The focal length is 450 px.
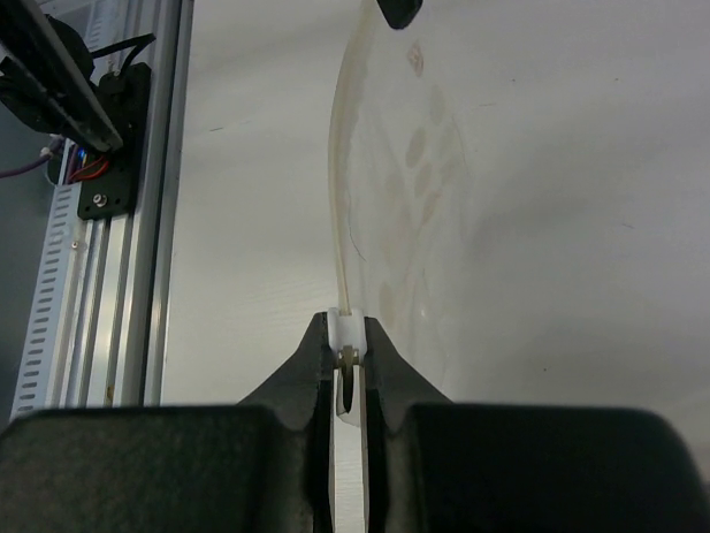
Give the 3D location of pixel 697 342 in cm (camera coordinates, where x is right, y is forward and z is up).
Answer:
(22.5, 29.2, -5.0)

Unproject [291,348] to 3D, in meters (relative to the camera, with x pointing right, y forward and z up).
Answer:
(-0.052, 0.374, -0.068)

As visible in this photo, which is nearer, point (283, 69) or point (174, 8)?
point (283, 69)

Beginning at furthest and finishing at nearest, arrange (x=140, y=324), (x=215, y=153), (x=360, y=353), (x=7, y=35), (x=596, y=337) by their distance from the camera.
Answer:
(x=215, y=153), (x=140, y=324), (x=7, y=35), (x=596, y=337), (x=360, y=353)

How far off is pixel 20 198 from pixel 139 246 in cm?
20.9

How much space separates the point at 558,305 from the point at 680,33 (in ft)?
0.828

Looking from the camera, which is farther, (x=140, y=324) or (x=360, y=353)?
(x=140, y=324)

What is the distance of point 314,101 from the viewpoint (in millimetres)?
454

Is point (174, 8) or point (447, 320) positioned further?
point (174, 8)

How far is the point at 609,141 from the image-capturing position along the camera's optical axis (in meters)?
0.353

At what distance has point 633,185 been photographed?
33.7cm

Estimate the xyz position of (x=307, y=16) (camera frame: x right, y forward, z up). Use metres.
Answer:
(-0.052, 0.496, 0.277)

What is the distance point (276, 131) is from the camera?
455 mm

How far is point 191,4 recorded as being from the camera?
58.2cm

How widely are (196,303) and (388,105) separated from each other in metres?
0.252

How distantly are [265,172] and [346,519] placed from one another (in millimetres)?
311

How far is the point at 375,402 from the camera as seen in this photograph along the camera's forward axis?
0.081 m

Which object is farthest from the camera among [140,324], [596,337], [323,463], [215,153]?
[215,153]

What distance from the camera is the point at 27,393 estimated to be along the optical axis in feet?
1.437

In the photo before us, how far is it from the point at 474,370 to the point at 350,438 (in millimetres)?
105

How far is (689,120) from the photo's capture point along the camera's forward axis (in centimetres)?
34.1

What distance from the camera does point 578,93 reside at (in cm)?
37.4

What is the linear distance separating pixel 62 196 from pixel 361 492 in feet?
1.522
